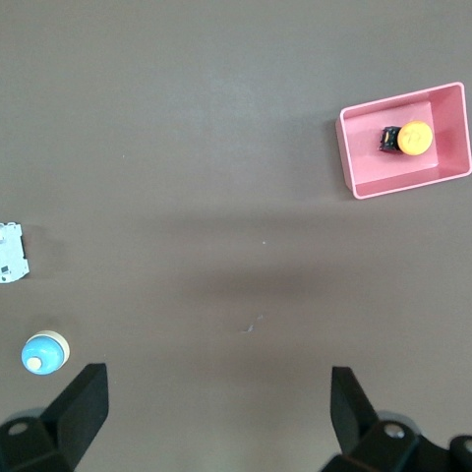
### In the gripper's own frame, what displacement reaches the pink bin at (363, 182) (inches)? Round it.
You'd move 7 in right, 4 in up and 15 in forward.

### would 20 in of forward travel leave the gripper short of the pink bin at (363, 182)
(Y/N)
N

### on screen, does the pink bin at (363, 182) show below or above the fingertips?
In the picture, the pink bin at (363, 182) is above the fingertips.

